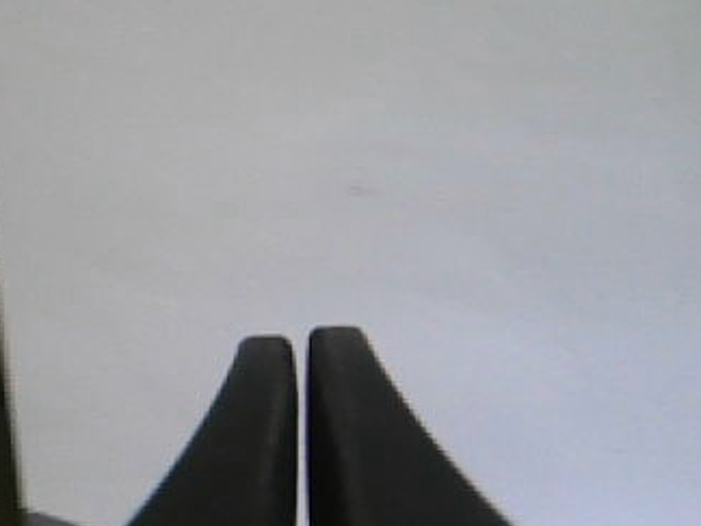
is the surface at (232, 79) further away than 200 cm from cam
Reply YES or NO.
NO
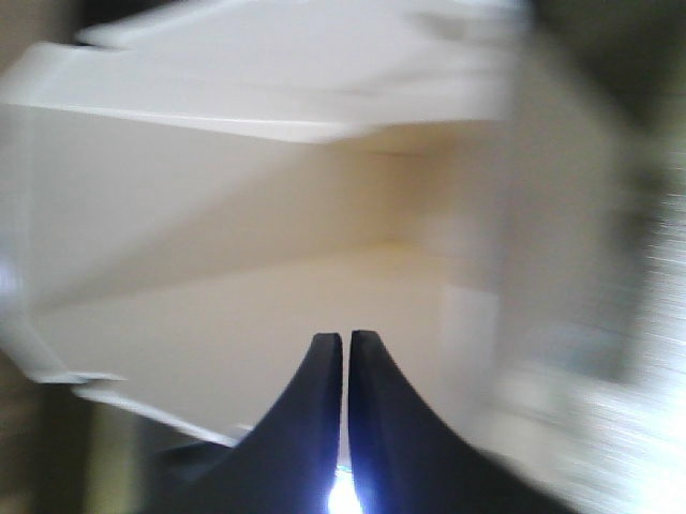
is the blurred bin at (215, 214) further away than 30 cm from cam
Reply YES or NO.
YES
